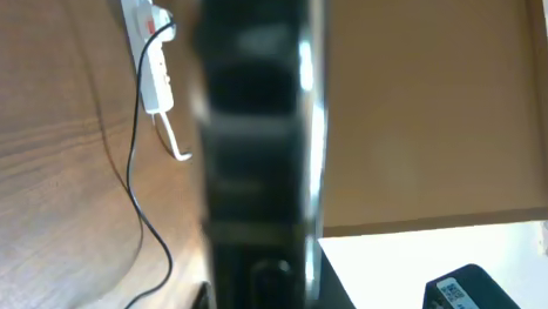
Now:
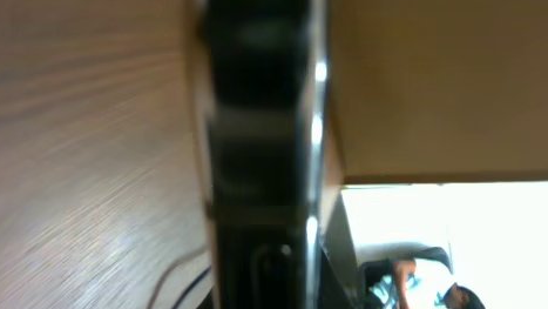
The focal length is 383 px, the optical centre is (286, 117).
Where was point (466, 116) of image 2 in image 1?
[344, 181]
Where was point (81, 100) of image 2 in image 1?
[26, 172]
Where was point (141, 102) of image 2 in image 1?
[70, 173]
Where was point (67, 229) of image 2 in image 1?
[8, 273]
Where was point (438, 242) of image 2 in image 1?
hidden
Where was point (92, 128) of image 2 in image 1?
[32, 194]
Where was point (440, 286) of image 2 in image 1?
out of view
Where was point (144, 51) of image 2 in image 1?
[75, 132]
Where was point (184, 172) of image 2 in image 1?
[100, 229]
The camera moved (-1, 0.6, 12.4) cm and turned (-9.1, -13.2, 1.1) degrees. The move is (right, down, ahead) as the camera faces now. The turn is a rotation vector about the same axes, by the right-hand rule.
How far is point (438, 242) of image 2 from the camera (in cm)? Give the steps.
Match in image 1: hidden, so can't triangulate
Depth: about 233.6 cm
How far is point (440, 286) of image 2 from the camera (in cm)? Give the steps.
Match in image 1: out of view, so can't triangulate
Depth: about 218.3 cm
